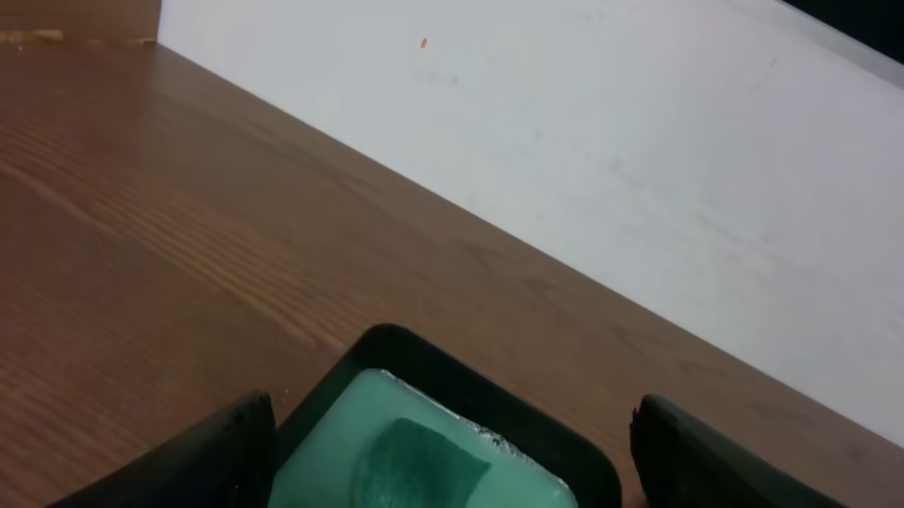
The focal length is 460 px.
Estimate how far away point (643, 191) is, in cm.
56.6
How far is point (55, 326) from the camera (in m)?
0.253
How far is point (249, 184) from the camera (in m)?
0.453
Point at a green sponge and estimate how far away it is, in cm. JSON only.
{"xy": [415, 473], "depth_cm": 23.9}
